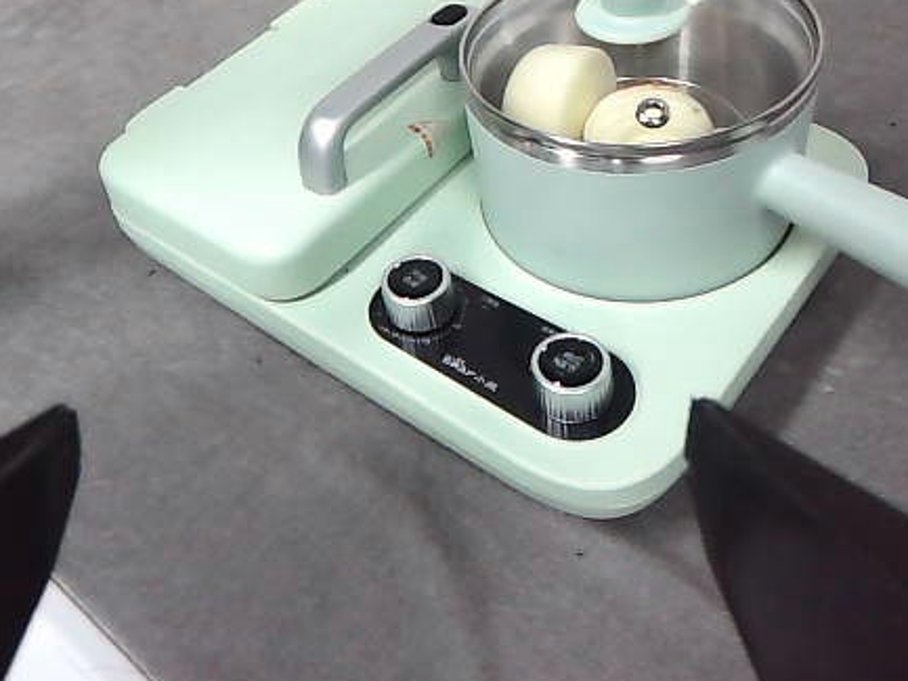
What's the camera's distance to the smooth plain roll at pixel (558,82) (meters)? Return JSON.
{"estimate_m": 0.451}

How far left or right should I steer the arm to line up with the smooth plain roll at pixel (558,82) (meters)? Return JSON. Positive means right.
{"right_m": 0.084}

